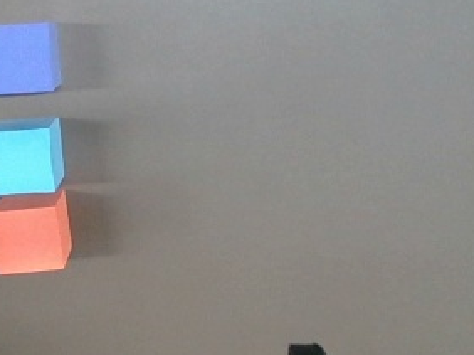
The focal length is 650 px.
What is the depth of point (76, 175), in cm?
65.0
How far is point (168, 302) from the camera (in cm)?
67.0
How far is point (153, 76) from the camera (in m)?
0.631
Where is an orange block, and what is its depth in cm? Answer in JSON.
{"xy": [31, 234], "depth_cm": 59.5}
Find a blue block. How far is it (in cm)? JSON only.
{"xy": [22, 155], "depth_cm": 58.6}
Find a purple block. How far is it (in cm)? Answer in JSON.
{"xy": [21, 59], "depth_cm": 57.3}
